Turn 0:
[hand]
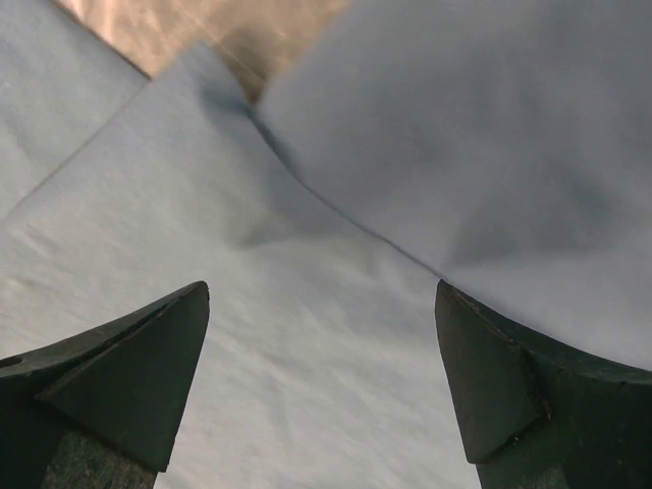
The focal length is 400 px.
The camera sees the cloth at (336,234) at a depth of 16.3 cm.
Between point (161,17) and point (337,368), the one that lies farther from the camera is point (337,368).
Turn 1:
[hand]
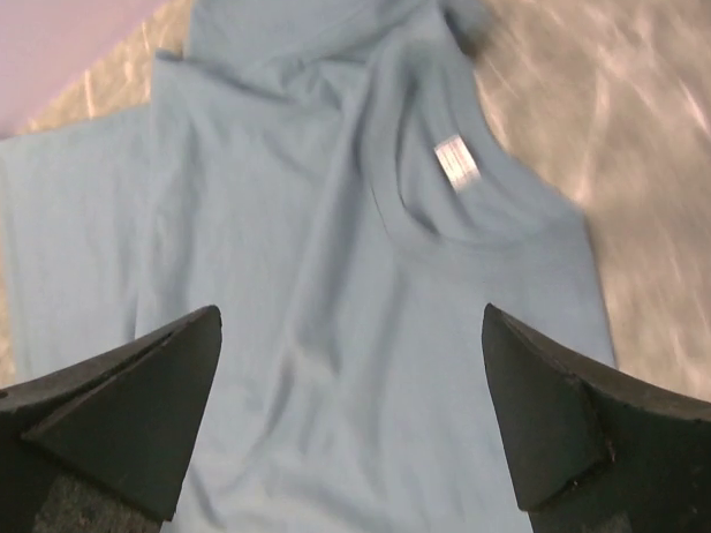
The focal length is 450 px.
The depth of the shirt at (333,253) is 35.7 cm.
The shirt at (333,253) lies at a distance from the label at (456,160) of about 11.6 cm.
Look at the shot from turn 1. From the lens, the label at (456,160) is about 31.8 cm away.
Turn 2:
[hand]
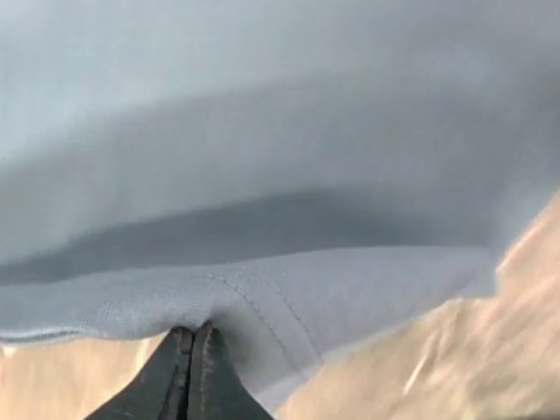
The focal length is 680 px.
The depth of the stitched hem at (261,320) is 19.2 cm.
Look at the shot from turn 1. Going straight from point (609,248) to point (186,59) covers 37.6 cm.
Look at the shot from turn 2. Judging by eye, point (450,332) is 24.8 cm from the camera.
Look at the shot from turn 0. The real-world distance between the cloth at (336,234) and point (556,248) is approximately 8.5 cm.
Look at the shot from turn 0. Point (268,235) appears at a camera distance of 16.8 cm.
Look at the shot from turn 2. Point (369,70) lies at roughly 20.9 cm from the camera.
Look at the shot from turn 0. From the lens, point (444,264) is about 16.2 cm away.
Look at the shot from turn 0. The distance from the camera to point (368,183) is 15.2 cm.
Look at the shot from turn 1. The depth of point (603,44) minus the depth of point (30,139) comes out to -19.9 cm.
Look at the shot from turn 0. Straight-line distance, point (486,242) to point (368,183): 5.1 cm.
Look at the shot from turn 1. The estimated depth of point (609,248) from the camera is 28.6 cm.
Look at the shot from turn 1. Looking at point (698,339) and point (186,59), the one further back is point (186,59).
